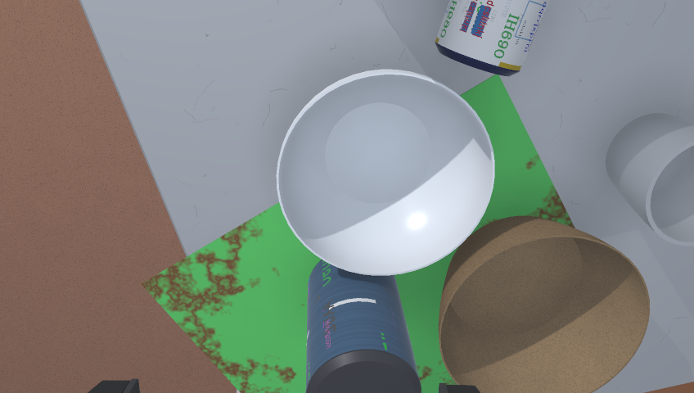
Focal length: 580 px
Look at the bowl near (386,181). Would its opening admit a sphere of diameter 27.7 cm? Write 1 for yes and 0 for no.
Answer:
0
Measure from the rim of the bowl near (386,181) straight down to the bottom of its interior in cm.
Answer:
4.7
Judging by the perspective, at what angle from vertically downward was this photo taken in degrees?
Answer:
24
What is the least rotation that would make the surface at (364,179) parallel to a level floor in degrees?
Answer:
0
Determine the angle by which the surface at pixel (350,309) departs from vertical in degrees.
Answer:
0
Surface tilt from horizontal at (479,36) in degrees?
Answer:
23
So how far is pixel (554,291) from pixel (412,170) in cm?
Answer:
15.4
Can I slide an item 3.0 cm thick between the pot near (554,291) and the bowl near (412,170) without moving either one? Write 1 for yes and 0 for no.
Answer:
0
